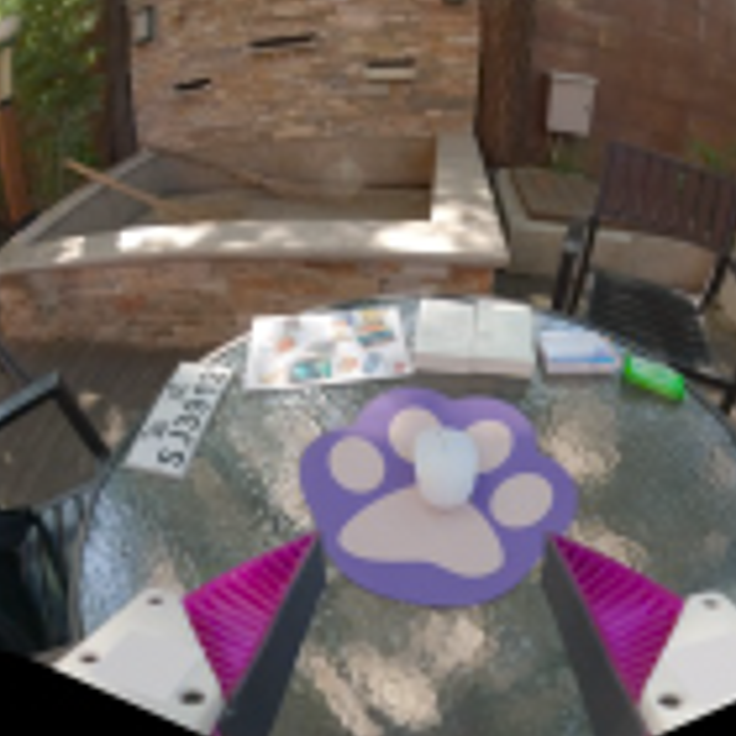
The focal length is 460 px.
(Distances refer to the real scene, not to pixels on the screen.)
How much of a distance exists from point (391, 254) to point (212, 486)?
107.9cm

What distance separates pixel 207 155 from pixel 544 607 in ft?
11.793

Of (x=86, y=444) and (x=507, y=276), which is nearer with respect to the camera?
(x=86, y=444)

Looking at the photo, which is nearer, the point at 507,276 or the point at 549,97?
the point at 507,276

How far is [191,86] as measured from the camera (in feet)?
8.789

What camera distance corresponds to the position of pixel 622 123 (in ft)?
8.747

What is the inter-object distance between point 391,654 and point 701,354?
1162 mm

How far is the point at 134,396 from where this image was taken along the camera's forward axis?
1634 mm

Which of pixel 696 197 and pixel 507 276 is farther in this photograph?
pixel 507 276

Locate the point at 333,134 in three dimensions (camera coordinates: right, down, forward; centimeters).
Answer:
(-28.1, -161.7, 290.6)

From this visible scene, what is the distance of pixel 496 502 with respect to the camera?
420 millimetres

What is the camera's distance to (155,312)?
1738 millimetres

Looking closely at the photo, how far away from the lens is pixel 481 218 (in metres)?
1.573

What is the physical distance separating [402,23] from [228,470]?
2.973m

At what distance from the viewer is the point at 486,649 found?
0.316 m

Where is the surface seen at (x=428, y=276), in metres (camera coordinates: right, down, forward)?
(0.191, -0.298, 1.460)

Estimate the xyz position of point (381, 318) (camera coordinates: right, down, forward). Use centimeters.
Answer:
(1.8, -7.2, 65.9)

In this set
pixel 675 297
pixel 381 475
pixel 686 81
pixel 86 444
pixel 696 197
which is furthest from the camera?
pixel 686 81

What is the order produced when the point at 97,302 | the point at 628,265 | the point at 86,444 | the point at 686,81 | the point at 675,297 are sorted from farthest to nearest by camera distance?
the point at 686,81 → the point at 628,265 → the point at 97,302 → the point at 675,297 → the point at 86,444

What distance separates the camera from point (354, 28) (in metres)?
2.384

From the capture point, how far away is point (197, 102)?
9.249 ft

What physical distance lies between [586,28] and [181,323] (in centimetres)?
314.8

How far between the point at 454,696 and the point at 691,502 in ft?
1.064
